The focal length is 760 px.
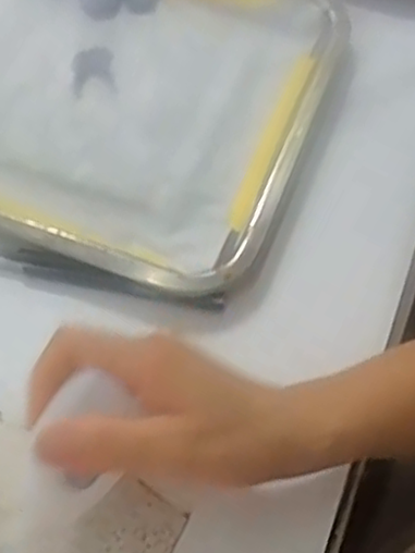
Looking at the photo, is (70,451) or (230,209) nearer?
(70,451)

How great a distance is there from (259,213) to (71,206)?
0.367ft

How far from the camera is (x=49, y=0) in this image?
21.62 inches

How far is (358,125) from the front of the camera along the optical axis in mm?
516

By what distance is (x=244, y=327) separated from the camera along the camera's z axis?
0.436 metres

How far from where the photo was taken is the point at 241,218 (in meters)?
0.460

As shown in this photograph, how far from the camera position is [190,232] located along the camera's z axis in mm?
459

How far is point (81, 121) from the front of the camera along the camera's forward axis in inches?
19.79

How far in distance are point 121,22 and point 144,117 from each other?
83 mm

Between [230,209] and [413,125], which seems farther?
[413,125]

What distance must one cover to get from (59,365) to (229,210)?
0.596 feet

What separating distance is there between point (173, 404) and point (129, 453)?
29 mm

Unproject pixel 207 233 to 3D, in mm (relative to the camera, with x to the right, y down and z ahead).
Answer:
(0, -25, 458)

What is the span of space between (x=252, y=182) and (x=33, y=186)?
0.134 metres

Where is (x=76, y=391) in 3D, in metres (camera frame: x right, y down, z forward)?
(-0.054, 0.047, 0.309)

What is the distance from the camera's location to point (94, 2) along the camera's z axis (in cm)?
55.2

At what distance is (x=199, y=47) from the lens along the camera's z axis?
21.51 inches

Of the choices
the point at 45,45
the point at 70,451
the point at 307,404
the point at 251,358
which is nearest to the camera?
the point at 70,451

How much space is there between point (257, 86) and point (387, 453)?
0.909 feet

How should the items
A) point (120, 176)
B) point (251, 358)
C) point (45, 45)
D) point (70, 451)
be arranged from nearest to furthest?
point (70, 451), point (251, 358), point (120, 176), point (45, 45)

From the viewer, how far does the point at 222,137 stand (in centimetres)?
50.7

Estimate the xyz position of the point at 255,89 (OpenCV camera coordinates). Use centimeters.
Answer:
(3.0, -12.2, 52.4)
